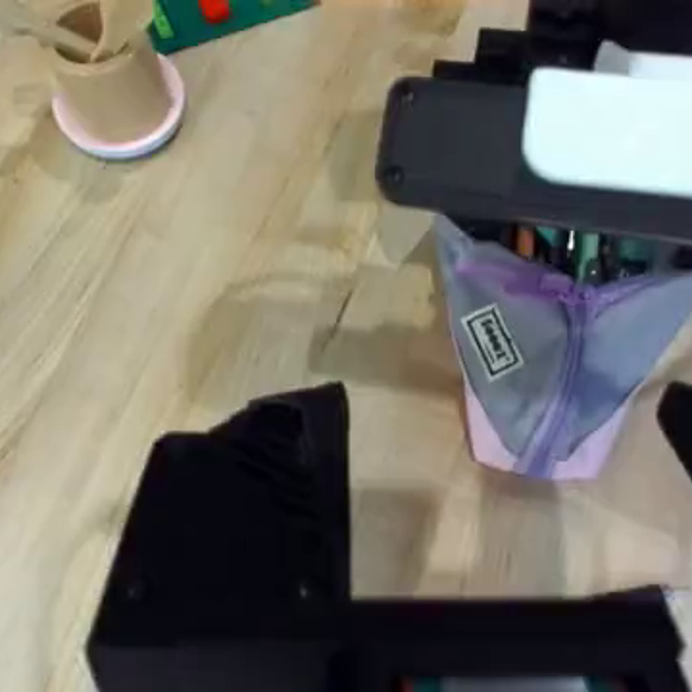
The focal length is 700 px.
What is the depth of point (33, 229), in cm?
41.9
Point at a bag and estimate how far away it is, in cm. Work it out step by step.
Location: (564, 339)
Edge pixels: (540, 478), (573, 279)
Span in pixels = sqrt((573 - 540)^2 + (478 - 279)^2) = 202 px
Real span: about 10.2 cm
Depth = focal length * real span / span in pixels = 700 * 10.2 / 202 = 35.3 cm
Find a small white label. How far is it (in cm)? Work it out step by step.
Location: (491, 337)
Edge pixels: (476, 310), (507, 372)
Span in pixels = sqrt((507 - 476)^2 + (372 - 310)^2) = 69 px
Real span: about 3.7 cm
Depth = focal length * real span / span in pixels = 700 * 3.7 / 69 = 37.5 cm
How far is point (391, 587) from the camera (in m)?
0.370
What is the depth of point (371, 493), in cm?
38.4
